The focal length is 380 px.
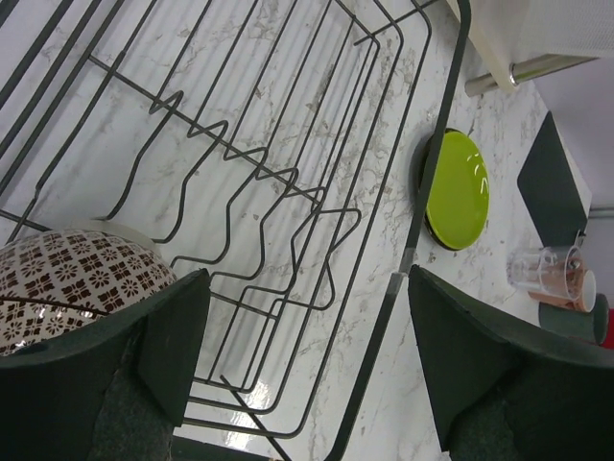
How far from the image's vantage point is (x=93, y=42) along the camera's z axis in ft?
0.82

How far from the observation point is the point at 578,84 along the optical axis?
0.66m

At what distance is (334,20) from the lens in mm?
388

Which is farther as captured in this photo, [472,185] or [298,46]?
[472,185]

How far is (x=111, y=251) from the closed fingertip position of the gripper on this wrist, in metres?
0.09

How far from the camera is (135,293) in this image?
0.16m

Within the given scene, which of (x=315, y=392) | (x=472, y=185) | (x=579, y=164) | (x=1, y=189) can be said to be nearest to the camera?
(x=1, y=189)

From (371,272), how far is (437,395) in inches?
12.08

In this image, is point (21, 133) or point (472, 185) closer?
point (21, 133)

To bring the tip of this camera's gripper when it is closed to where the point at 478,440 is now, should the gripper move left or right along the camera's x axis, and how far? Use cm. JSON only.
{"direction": "right", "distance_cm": 4.1}

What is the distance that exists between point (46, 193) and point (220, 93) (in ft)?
0.49

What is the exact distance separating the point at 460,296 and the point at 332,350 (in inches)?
11.56

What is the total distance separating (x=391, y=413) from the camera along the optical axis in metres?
0.44

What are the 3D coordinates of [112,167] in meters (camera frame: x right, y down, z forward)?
(-0.140, -0.045, 0.261)

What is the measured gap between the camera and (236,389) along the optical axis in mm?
311

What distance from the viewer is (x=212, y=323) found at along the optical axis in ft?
1.00

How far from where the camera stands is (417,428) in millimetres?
473

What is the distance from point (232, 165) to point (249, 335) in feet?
0.48

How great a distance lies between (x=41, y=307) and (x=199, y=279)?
0.194ft

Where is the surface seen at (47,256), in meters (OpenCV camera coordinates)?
(-0.108, 0.010, 0.152)

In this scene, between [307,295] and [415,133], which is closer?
[307,295]

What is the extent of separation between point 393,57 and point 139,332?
447 mm

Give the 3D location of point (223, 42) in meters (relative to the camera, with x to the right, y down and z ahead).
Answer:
(-0.075, -0.158, 0.312)

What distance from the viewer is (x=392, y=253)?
443mm

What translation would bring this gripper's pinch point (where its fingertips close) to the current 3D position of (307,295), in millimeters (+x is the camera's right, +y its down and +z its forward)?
(-3, 43, 216)

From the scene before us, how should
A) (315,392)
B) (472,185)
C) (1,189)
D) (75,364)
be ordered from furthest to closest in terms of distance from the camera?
(472,185) → (315,392) → (1,189) → (75,364)

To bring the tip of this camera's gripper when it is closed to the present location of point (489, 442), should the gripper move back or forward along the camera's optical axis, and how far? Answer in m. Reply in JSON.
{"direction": "back", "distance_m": 0.067}
